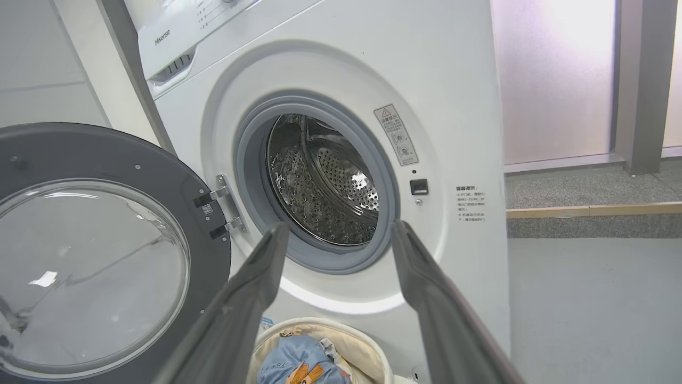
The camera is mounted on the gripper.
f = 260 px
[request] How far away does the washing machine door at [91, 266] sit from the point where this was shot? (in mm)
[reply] 380 millimeters
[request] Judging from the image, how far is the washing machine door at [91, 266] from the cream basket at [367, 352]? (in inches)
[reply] 18.2 inches
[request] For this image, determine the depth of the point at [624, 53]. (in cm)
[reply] 77.4 centimeters
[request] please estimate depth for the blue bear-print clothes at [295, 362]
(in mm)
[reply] 460 millimeters
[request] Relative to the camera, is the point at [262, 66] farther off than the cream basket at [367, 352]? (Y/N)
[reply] N
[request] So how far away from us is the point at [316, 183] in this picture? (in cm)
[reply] 80.6 centimeters
